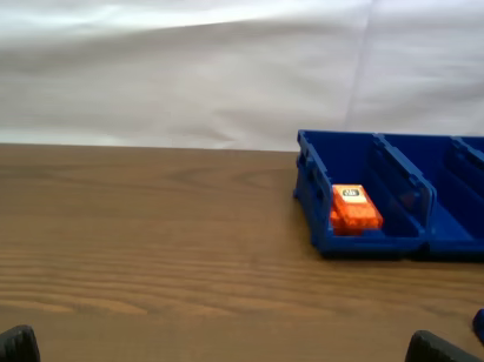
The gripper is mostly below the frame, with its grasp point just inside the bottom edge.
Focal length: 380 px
[request] how far ahead of the gripper tips is the orange pack seen at (355, 215) along its axis
[reply] 27 cm.
[request] Is the target, the orange pack seen at (355, 215), left or right of where the fingers are?
[reply] Right.
